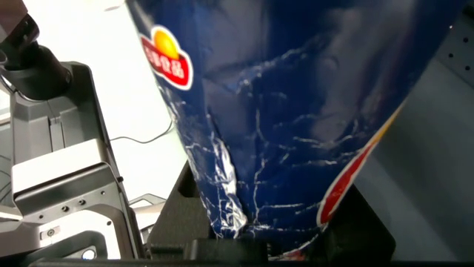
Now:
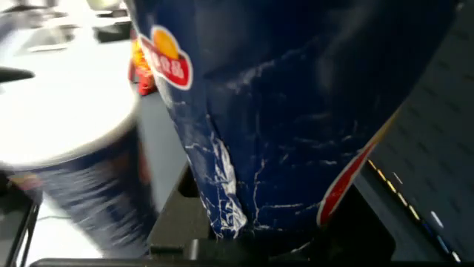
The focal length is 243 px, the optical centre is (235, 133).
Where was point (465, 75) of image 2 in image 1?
out of view
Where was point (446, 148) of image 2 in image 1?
out of view
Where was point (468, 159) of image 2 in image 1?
out of view
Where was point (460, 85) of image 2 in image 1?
out of view
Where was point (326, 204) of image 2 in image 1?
on the gripper
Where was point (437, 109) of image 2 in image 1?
out of view
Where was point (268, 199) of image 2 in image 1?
on the gripper
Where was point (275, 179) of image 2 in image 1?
on the gripper
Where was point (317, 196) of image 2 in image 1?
on the gripper
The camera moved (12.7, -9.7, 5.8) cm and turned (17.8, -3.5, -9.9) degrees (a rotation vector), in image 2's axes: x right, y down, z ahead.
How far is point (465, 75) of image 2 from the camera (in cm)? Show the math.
In image 1: out of view, so can't triangulate
Depth ≈ 19.0 cm
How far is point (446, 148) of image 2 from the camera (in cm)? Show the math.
In image 1: out of view, so can't triangulate
Depth ≈ 20.9 cm
